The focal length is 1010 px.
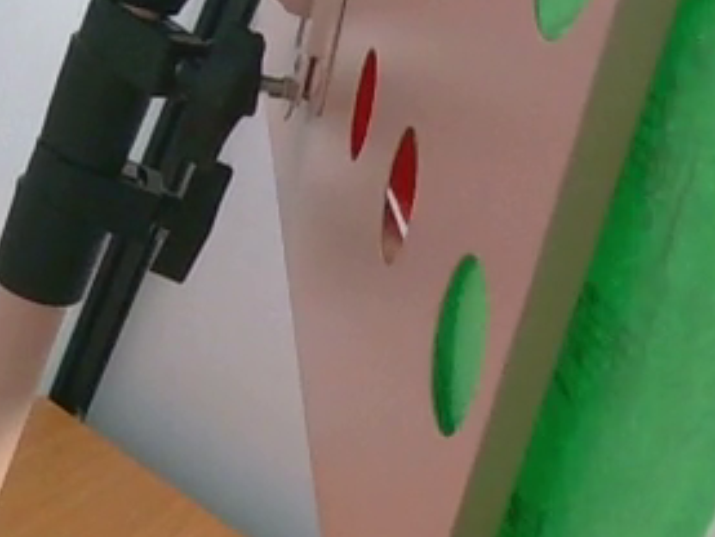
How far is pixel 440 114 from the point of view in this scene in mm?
123

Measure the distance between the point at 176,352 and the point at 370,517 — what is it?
2.827ft

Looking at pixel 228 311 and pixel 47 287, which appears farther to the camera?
pixel 228 311

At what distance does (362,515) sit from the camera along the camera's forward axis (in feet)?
0.411

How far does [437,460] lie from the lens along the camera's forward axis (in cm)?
10.0

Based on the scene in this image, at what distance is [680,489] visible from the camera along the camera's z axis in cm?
6.7

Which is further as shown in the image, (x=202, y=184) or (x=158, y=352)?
(x=158, y=352)

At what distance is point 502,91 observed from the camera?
0.333 ft

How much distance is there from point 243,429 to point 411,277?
84.3 centimetres

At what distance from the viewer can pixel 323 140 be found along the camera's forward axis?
0.207m

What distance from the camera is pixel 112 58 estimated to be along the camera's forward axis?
0.816ft

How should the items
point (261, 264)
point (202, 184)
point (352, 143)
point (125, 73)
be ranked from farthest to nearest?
point (261, 264)
point (202, 184)
point (125, 73)
point (352, 143)

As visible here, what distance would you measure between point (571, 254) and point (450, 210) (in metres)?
0.031

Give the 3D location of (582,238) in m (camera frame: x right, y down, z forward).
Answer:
(0.018, -0.002, 0.081)

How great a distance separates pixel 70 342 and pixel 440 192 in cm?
90.8

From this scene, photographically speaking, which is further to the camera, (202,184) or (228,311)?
(228,311)

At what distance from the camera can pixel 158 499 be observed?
2.932 ft

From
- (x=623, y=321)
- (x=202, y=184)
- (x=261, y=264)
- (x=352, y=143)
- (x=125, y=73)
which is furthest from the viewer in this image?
(x=261, y=264)

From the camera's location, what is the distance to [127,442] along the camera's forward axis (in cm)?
100.1

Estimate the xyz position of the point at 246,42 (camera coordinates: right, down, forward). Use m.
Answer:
(-0.024, -0.050, 0.244)

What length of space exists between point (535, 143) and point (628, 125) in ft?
0.040

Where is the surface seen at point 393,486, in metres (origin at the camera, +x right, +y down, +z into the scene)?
(0.004, 0.025, 0.114)

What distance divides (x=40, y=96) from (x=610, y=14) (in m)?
0.738
